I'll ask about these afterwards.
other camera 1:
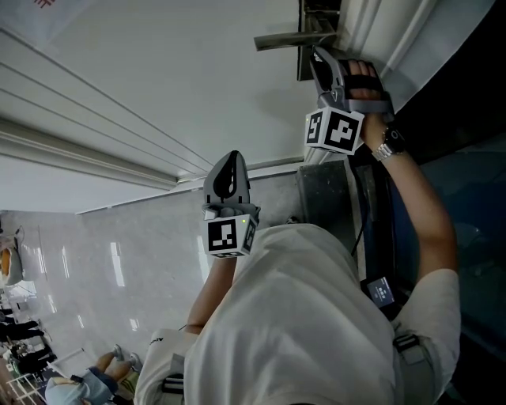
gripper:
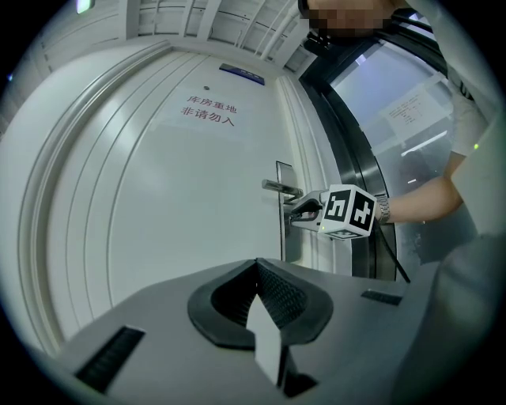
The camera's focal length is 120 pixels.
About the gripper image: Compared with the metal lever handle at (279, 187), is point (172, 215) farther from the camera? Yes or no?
No
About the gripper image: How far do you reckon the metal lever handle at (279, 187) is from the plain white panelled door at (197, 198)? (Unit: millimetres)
199 millimetres
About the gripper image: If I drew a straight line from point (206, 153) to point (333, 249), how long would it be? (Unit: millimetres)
495 millimetres
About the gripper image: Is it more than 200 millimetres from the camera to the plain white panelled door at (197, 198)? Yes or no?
Yes
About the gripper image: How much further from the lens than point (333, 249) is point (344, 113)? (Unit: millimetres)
242 millimetres
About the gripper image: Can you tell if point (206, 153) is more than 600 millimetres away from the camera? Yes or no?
No
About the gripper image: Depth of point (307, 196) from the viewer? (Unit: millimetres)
289 millimetres
